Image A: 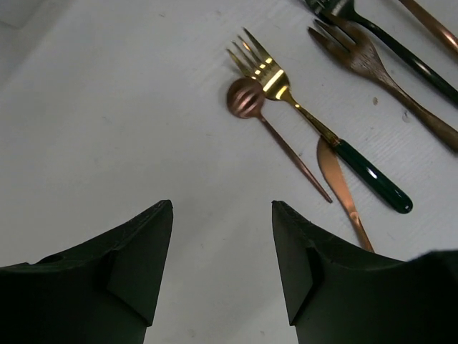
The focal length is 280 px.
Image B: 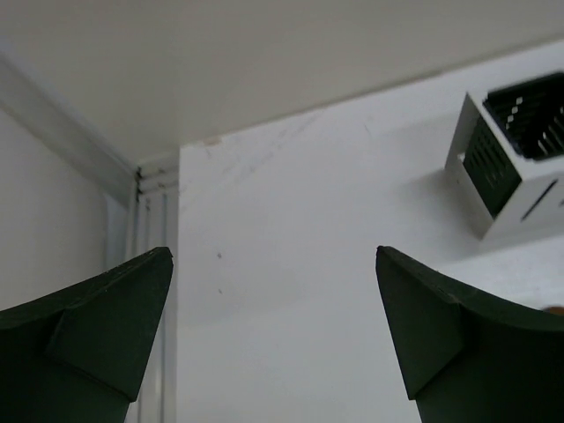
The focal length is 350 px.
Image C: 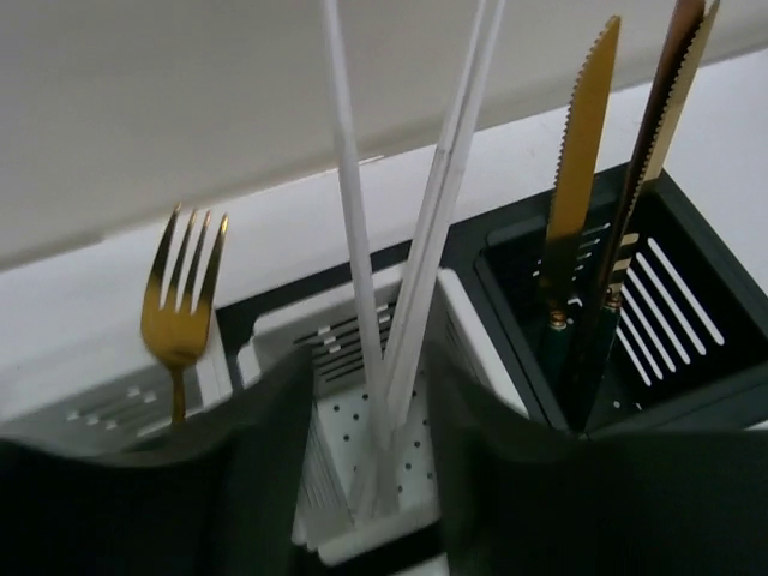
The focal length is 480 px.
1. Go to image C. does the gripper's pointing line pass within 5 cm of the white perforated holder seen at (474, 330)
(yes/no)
Yes
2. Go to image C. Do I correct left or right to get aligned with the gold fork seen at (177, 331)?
Left
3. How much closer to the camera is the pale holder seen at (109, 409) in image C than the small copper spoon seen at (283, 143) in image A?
3.2 cm
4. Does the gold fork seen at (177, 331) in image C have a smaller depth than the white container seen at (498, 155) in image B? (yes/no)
Yes
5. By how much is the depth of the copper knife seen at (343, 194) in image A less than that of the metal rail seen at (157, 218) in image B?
29.6 cm
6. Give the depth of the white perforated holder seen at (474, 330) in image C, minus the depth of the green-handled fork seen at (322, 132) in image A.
-5.0 cm
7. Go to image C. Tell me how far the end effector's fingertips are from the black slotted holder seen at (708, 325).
13.1 cm
